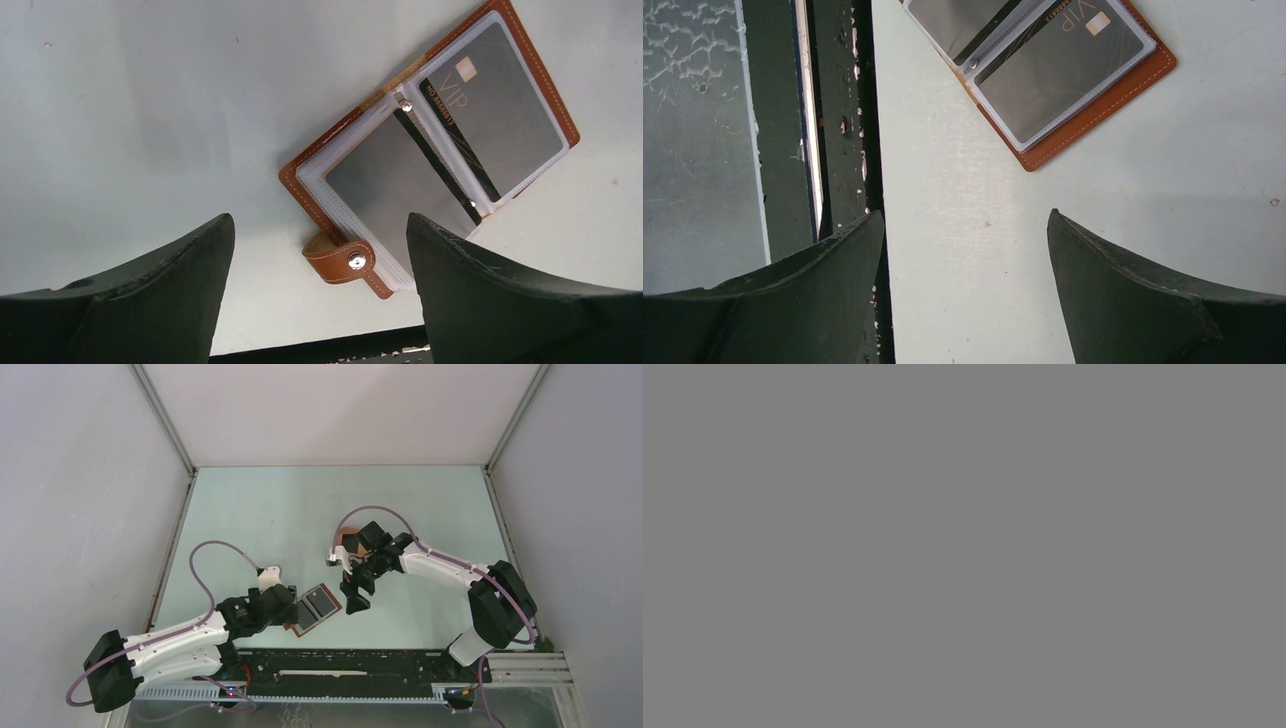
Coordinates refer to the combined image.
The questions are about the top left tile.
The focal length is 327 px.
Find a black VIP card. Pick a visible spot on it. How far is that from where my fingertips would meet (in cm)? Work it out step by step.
Where the fingertips would meet: at (319, 222), depth ≈ 14.9 cm
Black VIP card: at (493, 106), depth ≈ 17.8 cm
Forward = object depth - fingertip depth = 17.8 - 14.9 = 2.9 cm
Right of the fingertips ≈ 9.5 cm
Down from the fingertips ≈ -6.0 cm
Straight-line distance = sqrt(forward^2 + right^2 + down^2) = sqrt(2.9^2 + 9.5^2 + (-6.0)^2) = 11.6 cm
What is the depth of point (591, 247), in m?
0.225
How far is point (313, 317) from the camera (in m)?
0.199
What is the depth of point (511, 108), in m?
0.180
